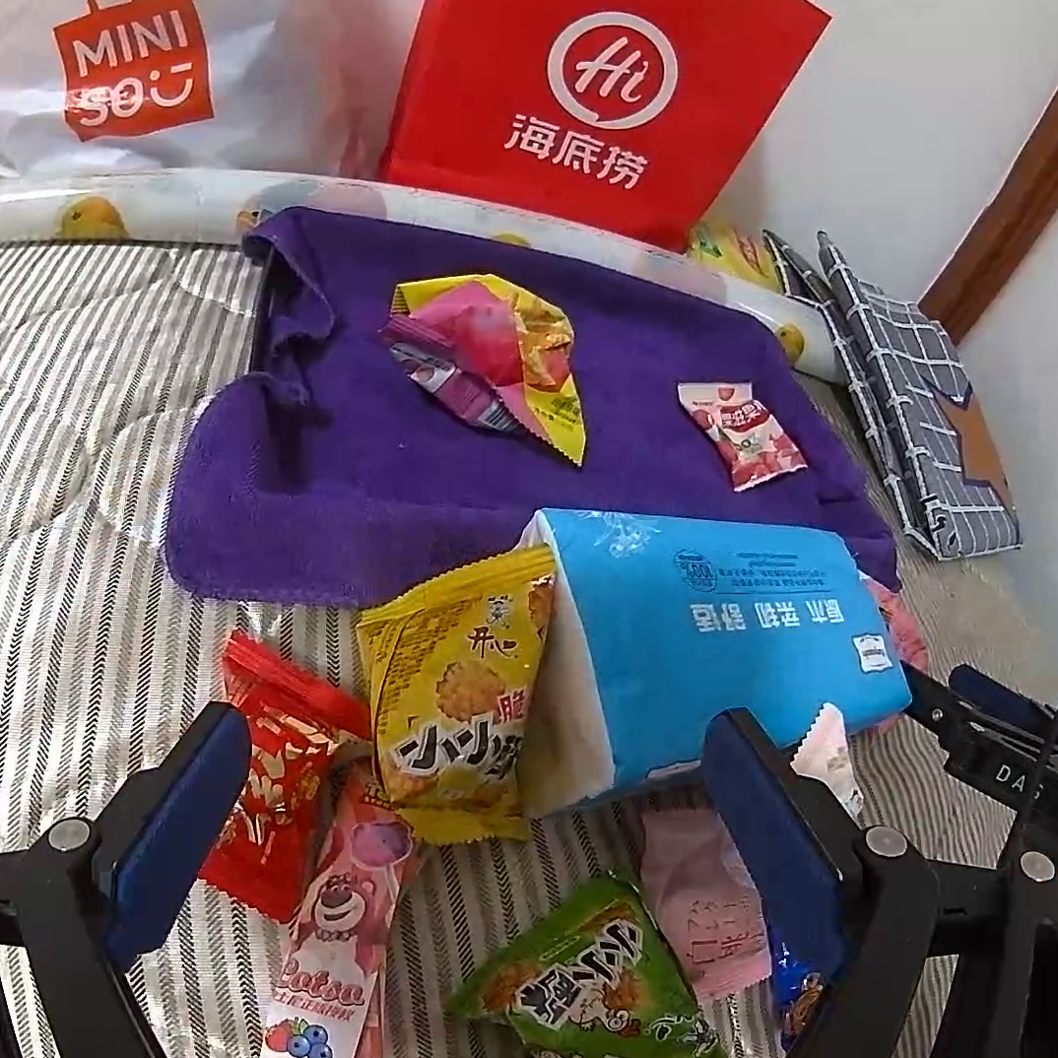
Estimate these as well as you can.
If x were measured leftward from the right edge, which of the pale pink packet at (698, 891) and the image centre would have the higher x, the object or the centre?
Answer: The centre
If you were aiming the camera, would you swing it left or right to put the red packet at (759, 450) dead centre?
Answer: Right
If this photo were printed on thin paper and held up to a light, would the red packet at (759, 450) look to the left or right of the yellow cracker packet at (452, 655) when seen from the back?
Answer: Left
For someone facing the lens head-on, which arm, left or right, could reach the pale pink packet at (698, 891) without crossing their body?
Answer: Left
